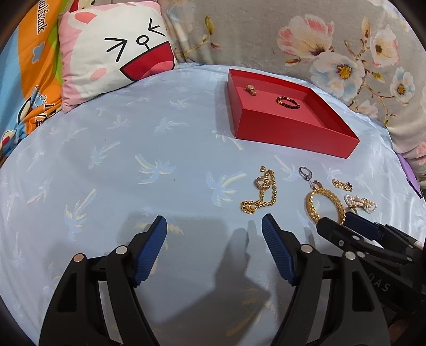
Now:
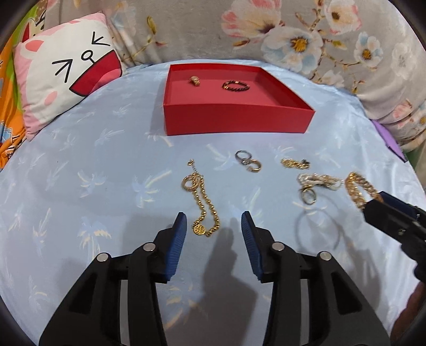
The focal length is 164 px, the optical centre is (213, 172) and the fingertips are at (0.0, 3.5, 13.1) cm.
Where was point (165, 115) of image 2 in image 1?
[240, 117]
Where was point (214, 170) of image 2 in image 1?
[284, 180]
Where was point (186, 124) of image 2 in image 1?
[257, 131]
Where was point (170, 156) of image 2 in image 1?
[242, 159]
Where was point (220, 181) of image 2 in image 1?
[289, 191]
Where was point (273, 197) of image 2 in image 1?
[329, 211]
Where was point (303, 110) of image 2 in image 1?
[349, 137]
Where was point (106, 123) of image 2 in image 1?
[164, 112]
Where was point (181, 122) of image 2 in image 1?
[252, 127]
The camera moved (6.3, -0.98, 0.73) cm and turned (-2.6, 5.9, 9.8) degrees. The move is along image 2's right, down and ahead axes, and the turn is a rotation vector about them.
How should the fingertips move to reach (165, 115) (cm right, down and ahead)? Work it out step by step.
Match in image 1: (240, 117)
Lens distortion: too large to triangulate
Estimated depth ≈ 19.4 cm
Right of the camera ≈ -6.1 cm
Down from the camera ≈ -7.4 cm
Offset = (right, down, depth) - fingertips = (-6.1, -7.4, 19.4) - (0.0, 3.5, 13.1) = (-6.1, -10.9, 6.3) cm
Between the fingers? no
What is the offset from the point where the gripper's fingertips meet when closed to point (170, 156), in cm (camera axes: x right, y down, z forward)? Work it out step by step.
Match in image 1: (242, 159)
Lens distortion: small
With the camera's turn undone = (242, 159) rotated by (2.6, -5.9, -9.8) degrees = (222, 148)
Disparity in x = 222 - 170 = 52 px
Pixels from centre = 222 - 213 = 9 px
Depth = (focal length × move right - pixels from centre × move ahead) / disparity = (164 × 6.3 - 9 × 0.73) / 52 = (1033.2 - 6.57) / 52 = 1026.63 / 52 = 19.7 cm
Right of the camera = (x - centre x) × depth / focal length = (170 - 213) × 19.7 / 164 = -5.2 cm
Down from the camera = (y - centre y) × depth / focal length = (156 - 172) × 19.7 / 164 = -1.9 cm
Offset = (right, down, depth) - fingertips = (-5.2, -1.9, 19.7) - (0.0, 3.5, 13.1) = (-5.2, -5.4, 6.6) cm
Between the fingers? no
